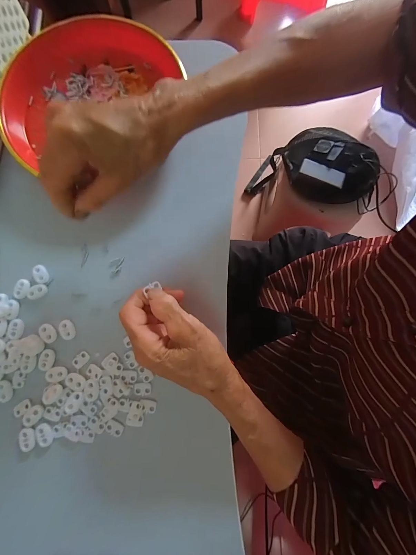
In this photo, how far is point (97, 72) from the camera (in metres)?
0.312

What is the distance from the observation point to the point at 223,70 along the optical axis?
0.644 feet

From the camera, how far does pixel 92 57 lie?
12.29 inches

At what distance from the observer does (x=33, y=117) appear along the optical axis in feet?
1.004

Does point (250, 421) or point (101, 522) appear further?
point (101, 522)

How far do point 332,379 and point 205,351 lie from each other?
0.217m

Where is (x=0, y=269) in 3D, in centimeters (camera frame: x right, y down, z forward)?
(-23.9, -1.0, 28.0)

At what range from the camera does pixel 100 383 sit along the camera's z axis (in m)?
0.258

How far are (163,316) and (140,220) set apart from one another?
137 mm

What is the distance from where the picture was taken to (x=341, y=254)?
38.8 cm

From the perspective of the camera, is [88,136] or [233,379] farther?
[233,379]

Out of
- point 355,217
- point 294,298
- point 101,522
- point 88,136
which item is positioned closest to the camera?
point 88,136

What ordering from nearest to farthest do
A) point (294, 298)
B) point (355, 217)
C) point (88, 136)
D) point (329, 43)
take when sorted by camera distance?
point (88, 136) → point (329, 43) → point (294, 298) → point (355, 217)

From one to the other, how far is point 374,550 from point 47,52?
60.3cm

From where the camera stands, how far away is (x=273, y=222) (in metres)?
0.872

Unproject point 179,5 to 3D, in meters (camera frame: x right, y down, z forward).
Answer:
(-0.146, -1.379, 1.236)

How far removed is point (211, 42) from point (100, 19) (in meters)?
0.137

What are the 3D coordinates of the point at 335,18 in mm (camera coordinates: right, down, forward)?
(102, -207, 195)

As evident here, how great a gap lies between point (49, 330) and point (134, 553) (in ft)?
0.776

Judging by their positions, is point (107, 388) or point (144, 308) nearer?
point (144, 308)

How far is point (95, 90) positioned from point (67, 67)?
0.051 m

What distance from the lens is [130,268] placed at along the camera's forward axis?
0.284m

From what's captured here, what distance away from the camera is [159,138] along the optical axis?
0.188 metres
